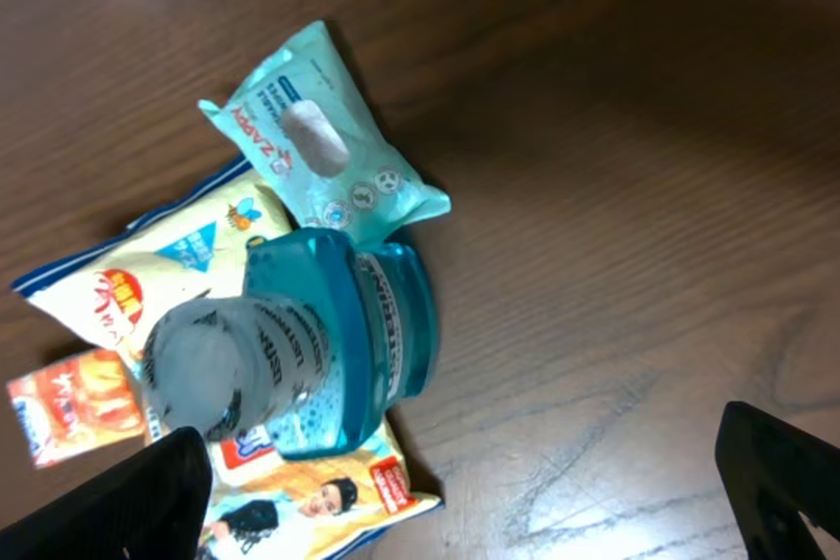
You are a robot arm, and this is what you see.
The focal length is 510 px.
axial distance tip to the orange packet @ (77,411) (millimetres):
146
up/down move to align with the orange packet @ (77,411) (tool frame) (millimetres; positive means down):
+110
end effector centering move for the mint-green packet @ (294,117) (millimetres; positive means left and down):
[+78, -40]
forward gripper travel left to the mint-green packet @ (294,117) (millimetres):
189
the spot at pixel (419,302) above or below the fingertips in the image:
above
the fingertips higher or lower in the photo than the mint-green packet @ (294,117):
lower
